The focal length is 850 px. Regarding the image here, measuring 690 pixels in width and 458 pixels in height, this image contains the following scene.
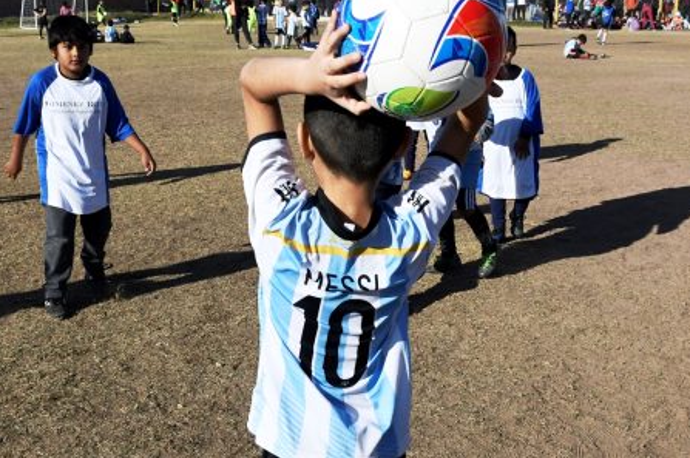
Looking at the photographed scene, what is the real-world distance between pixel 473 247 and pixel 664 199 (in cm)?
299

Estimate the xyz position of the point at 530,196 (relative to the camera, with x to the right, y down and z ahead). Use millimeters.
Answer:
(1641, -286, 7644)

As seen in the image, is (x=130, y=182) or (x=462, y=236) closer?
(x=462, y=236)

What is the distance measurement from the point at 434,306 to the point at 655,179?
5.32 m

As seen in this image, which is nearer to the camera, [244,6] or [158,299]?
[158,299]

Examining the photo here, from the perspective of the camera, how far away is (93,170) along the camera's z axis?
612 cm

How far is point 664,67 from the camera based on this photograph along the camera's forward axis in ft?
80.2

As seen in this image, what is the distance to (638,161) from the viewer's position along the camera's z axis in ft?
38.2

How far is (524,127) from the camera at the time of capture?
729 cm

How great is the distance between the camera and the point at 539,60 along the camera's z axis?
1036 inches

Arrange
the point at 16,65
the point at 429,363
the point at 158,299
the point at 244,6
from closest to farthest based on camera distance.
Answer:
the point at 429,363 → the point at 158,299 → the point at 16,65 → the point at 244,6

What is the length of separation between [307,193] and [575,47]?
26541mm

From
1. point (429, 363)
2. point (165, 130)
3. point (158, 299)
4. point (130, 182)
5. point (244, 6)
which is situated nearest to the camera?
point (429, 363)

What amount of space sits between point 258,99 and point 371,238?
0.46 meters

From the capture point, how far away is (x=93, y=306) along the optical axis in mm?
6275

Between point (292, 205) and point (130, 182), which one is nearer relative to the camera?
point (292, 205)

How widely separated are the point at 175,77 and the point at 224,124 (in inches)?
273

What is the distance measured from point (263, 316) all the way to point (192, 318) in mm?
3815

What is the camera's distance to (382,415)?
230 cm

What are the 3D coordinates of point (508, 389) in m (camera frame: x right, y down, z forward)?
(0.97, 0.95, 5.05)

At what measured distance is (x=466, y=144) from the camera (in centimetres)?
236

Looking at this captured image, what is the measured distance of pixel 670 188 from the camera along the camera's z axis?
10064 millimetres

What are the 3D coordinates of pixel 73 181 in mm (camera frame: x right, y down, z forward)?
(-1938, -341, 6033)
